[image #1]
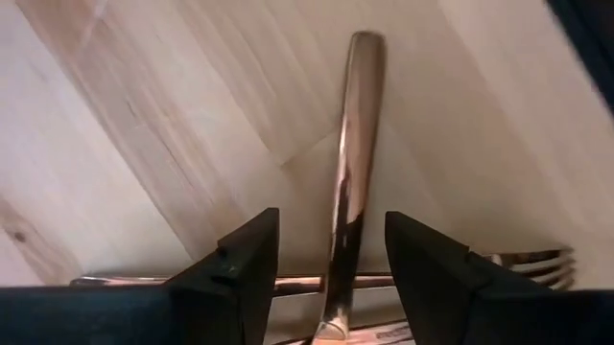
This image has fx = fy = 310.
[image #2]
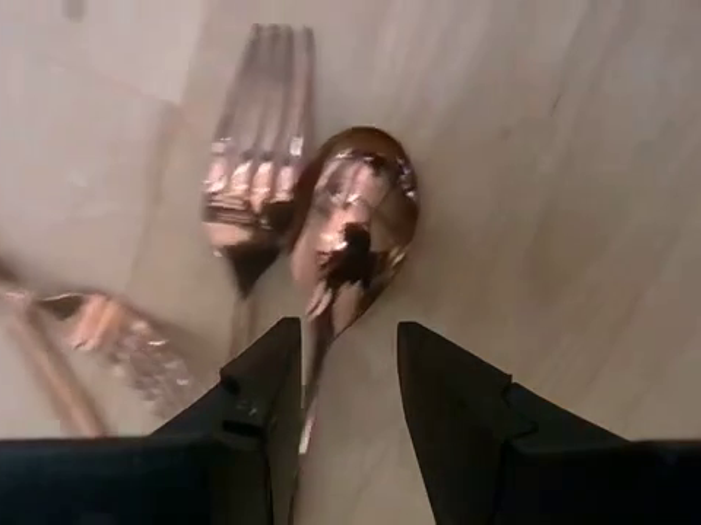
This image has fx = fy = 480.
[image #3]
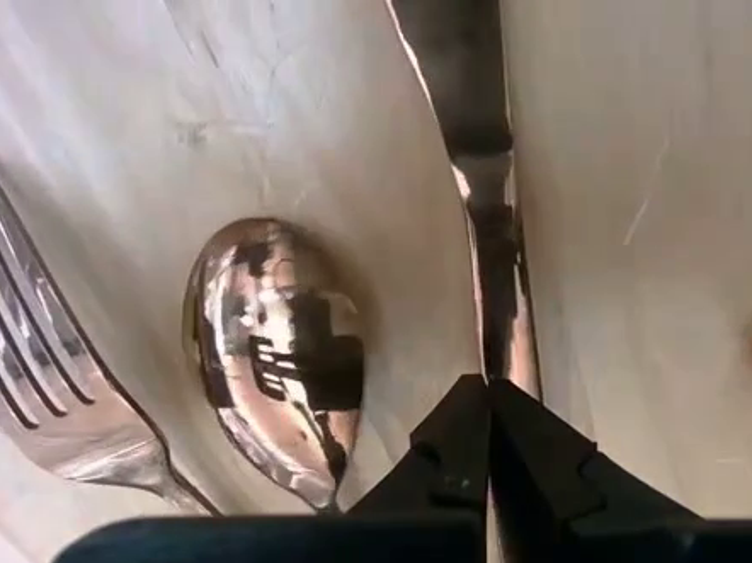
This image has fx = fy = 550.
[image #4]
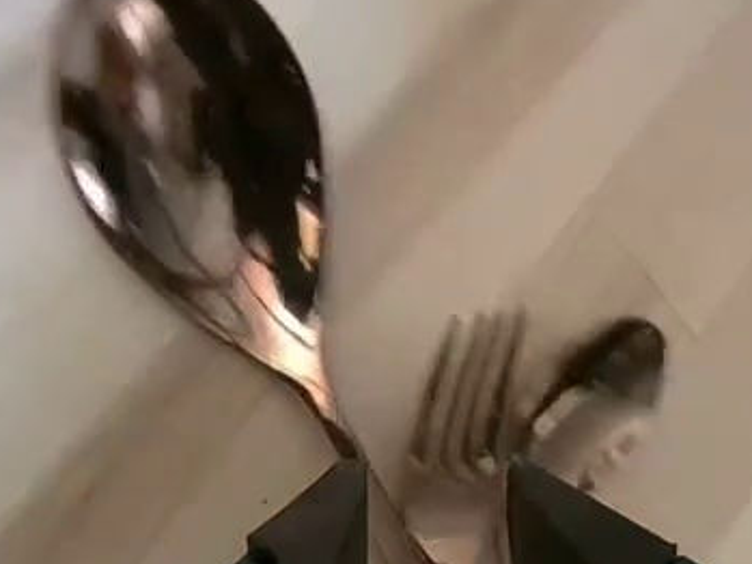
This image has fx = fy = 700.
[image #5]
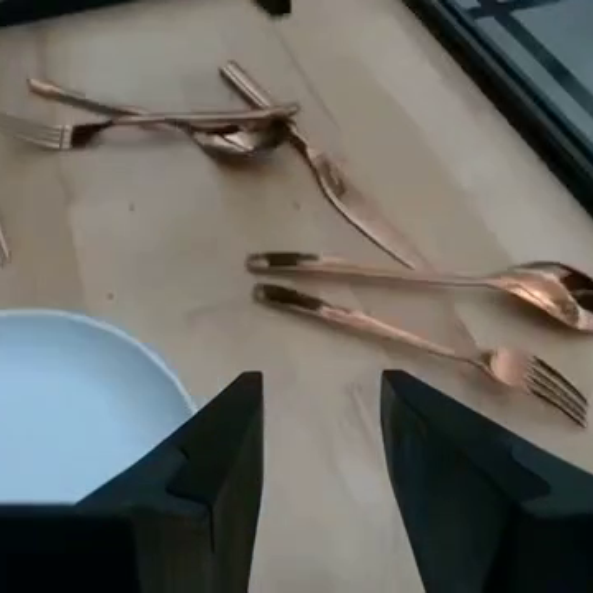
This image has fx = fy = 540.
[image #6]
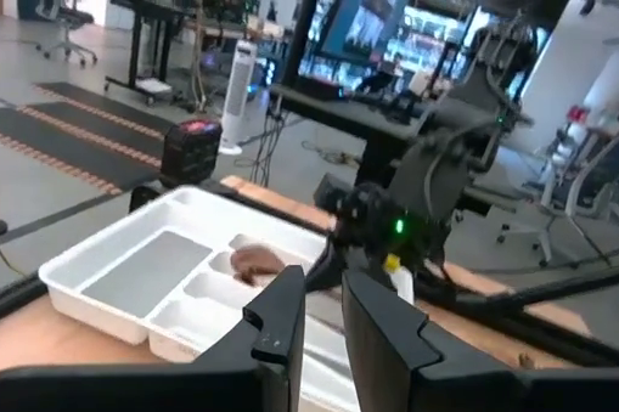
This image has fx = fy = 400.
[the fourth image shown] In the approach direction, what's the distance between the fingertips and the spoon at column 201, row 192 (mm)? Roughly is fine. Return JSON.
{"estimate_mm": 31}
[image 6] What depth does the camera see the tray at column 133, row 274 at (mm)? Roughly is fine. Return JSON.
{"estimate_mm": 498}
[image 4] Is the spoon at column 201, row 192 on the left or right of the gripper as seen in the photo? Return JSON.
{"estimate": "left"}
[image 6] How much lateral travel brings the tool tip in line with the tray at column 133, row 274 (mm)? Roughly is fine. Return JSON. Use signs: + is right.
{"right_mm": -215}
